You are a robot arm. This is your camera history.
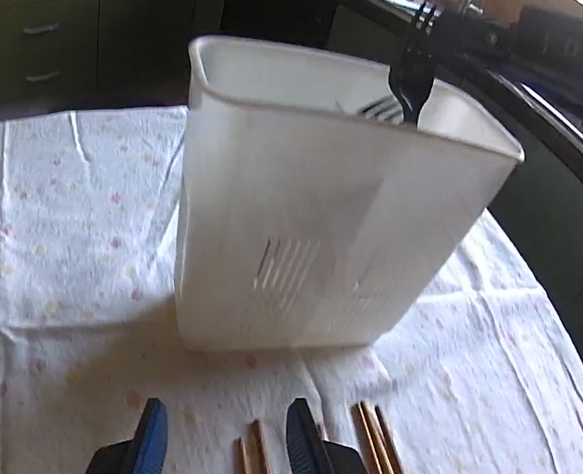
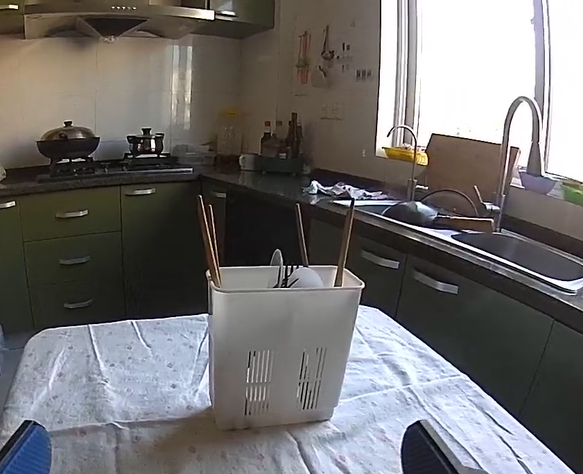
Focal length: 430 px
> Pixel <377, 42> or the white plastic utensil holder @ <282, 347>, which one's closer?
The white plastic utensil holder @ <282, 347>.
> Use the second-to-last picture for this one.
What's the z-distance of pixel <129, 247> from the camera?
Roughly 27.3 cm.
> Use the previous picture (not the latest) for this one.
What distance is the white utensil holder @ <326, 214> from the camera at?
Roughly 16.9 cm.
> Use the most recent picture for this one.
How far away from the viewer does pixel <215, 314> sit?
Roughly 36.5 cm.
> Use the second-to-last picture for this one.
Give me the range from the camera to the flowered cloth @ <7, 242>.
Roughly 24.7 cm.
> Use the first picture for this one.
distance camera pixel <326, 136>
Roughly 13.9 cm.
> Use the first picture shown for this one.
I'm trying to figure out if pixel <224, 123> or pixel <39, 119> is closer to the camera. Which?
Pixel <224, 123>.
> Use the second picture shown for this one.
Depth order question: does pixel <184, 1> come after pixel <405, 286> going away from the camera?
Yes.
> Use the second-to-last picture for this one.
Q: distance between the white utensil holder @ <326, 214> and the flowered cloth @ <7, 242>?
Roughly 22.1 cm.
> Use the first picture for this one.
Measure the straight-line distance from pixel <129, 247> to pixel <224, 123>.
Roughly 17.4 cm.
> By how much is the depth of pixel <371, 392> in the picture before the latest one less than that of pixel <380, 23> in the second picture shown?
147.1 cm.
